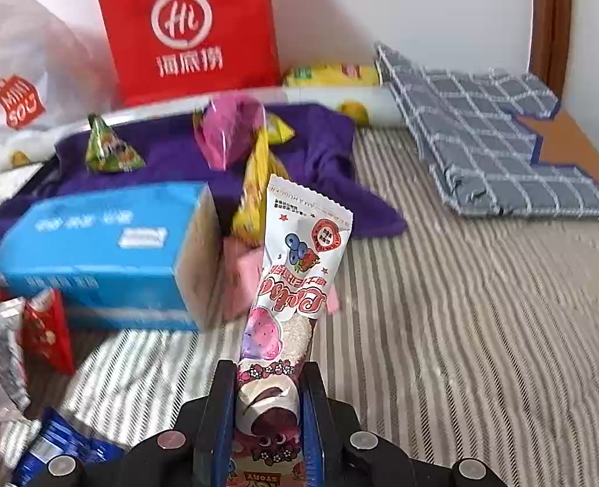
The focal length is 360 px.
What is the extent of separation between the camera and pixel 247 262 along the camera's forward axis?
8.29 inches

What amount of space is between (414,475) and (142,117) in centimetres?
46.4

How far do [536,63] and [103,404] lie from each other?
74.3 cm

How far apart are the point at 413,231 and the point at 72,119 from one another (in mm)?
486

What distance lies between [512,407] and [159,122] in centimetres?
44.8

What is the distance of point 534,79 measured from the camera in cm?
40.9

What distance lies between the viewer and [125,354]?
0.613 feet

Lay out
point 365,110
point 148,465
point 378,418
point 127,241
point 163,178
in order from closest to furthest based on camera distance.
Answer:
1. point 148,465
2. point 378,418
3. point 127,241
4. point 163,178
5. point 365,110

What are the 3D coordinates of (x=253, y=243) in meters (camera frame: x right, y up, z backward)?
(-0.028, 0.000, -0.216)

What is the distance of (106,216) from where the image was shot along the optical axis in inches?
7.68

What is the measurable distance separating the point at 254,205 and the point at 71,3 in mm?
601

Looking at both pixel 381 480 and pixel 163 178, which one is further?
pixel 163 178

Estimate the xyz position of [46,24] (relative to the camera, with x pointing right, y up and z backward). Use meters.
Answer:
(-0.349, 0.333, -0.347)

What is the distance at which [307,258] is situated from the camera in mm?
116

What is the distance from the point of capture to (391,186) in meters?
0.321

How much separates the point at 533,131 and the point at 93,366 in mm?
499

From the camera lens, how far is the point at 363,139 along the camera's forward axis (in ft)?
1.323

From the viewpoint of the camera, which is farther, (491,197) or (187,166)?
(187,166)

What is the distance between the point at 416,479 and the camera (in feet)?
0.205

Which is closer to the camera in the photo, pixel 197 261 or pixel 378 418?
pixel 378 418

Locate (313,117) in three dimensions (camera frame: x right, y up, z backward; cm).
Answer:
(1.7, 13.9, -37.9)

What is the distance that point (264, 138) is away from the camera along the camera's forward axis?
0.674 ft

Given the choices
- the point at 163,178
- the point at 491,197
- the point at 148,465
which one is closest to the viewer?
the point at 148,465
